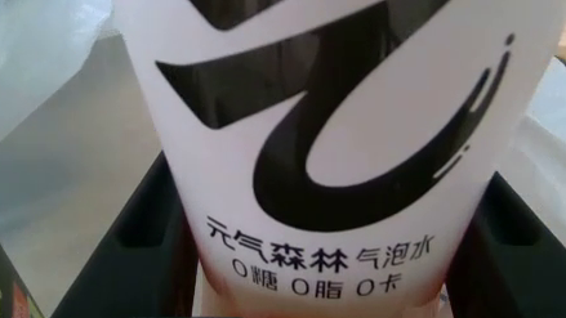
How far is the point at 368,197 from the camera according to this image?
0.207 ft

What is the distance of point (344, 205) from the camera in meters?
0.064

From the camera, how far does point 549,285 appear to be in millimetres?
72

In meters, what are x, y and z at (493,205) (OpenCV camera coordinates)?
(0.045, 0.010, 0.090)

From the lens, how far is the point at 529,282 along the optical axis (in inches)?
2.84

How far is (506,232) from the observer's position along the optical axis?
0.284 feet

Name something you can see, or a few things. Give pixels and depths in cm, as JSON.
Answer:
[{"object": "bottle", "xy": [350, 98], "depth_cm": 5.3}]

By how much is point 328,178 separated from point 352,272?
0.84 inches

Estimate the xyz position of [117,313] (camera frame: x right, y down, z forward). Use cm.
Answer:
(-2.6, 2.5, 6.7)

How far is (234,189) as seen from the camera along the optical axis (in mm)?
67

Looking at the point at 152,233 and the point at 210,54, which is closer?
the point at 210,54

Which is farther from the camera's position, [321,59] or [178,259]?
[178,259]

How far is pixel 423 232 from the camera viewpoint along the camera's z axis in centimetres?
7.1

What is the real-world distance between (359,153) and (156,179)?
2.09 inches

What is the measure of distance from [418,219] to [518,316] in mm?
23

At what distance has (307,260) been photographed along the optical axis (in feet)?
0.235
